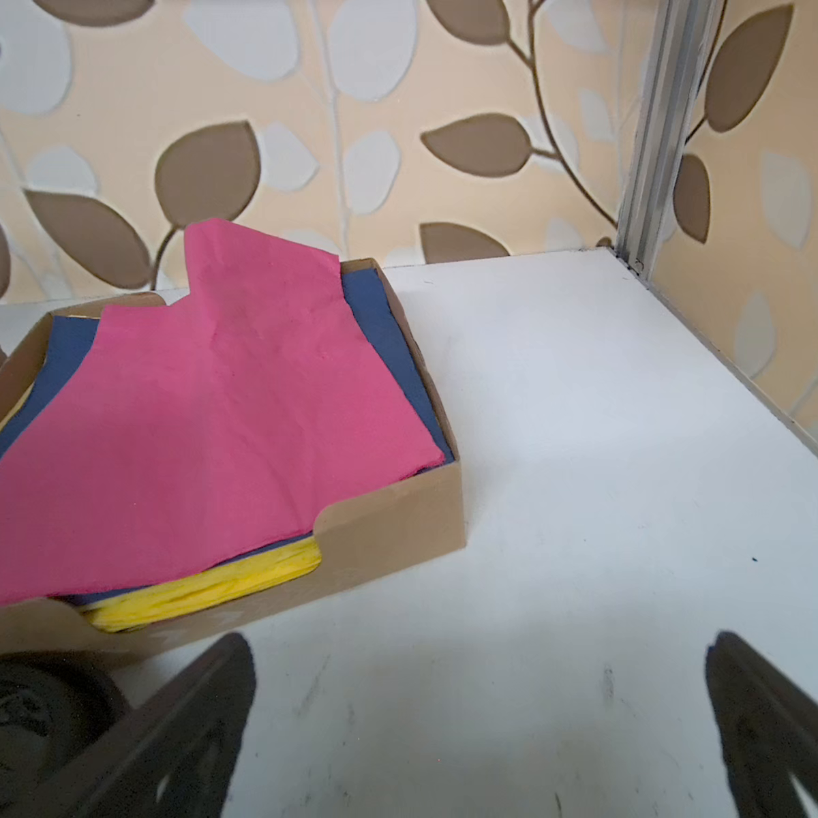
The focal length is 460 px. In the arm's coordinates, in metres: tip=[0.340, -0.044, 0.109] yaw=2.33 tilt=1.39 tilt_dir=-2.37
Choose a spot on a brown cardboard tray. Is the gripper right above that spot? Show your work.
Brown cardboard tray: at (396, 523)
Going straight down, the gripper lands at: (481, 813)
Offset right in the image ≈ -0.035 m
Offset up in the image ≈ 0.082 m
Image right, in the arm's axes = (cos(yaw), sin(yaw)) = (cos(2.33), sin(2.33)) = (-0.688, 0.725)
Image up, in the arm's axes = (-sin(yaw), cos(yaw)) = (-0.725, -0.688)
Move = offset right × image right + offset up × image up = -0.035 × (-0.688, 0.725) + 0.082 × (-0.725, -0.688) = (-0.035, -0.082) m
New position = tip + move = (0.340, -0.044) + (-0.035, -0.082) = (0.305, -0.126) m
Distance to move = √((-0.035)² + (-0.082)²) = 0.089 m
Lined up (within 0.02 m)? 0.089 ≥ 0.02, so no
